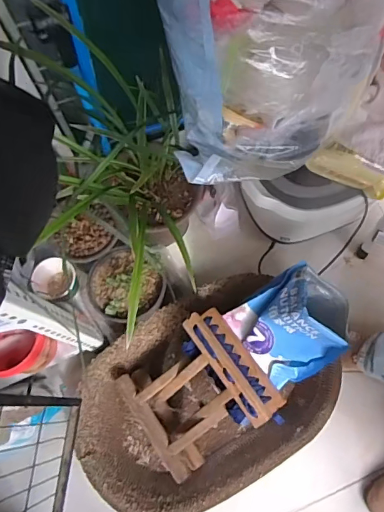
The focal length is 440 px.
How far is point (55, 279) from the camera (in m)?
0.905
